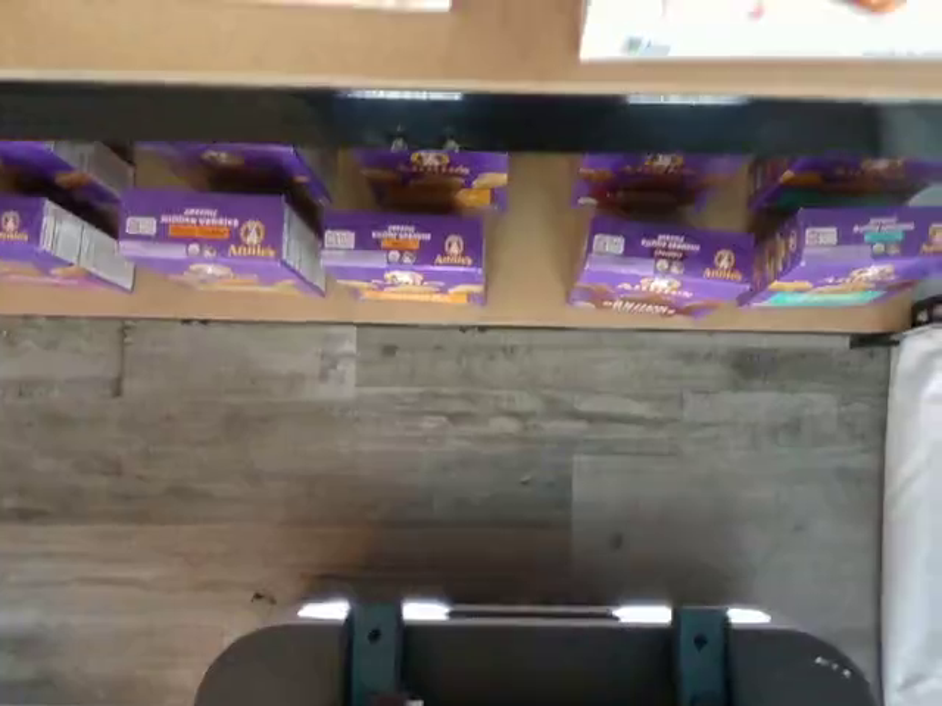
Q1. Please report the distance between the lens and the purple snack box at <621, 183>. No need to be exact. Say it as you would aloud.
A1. eighty-three centimetres

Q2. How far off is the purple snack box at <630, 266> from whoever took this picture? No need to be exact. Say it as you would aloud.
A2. seventy-three centimetres

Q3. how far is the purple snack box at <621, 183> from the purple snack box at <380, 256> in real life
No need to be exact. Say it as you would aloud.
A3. twenty-four centimetres

